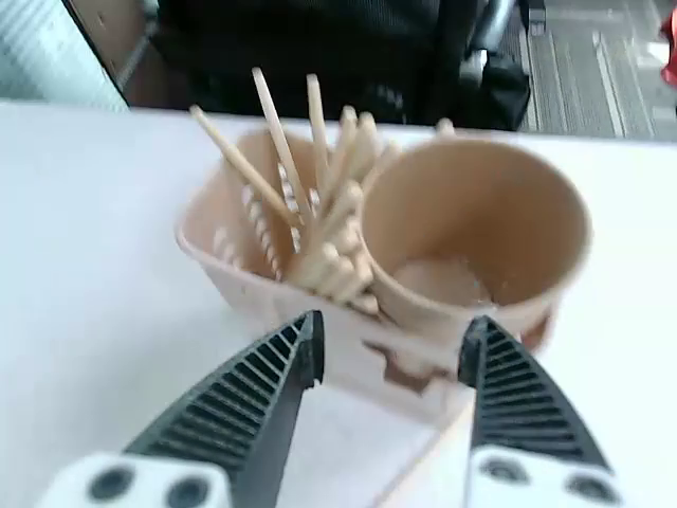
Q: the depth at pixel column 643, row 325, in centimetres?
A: The depth is 33 centimetres.
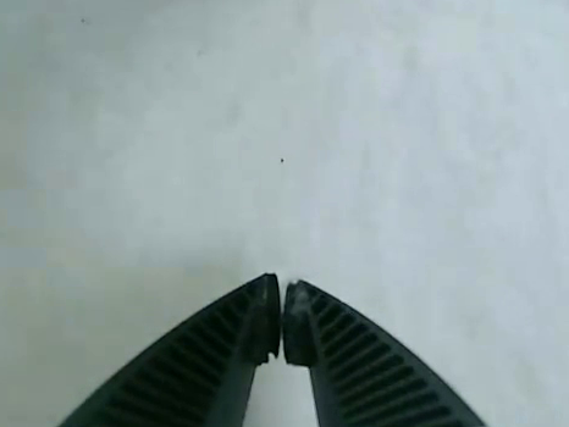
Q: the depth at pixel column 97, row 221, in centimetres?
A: The depth is 16 centimetres.
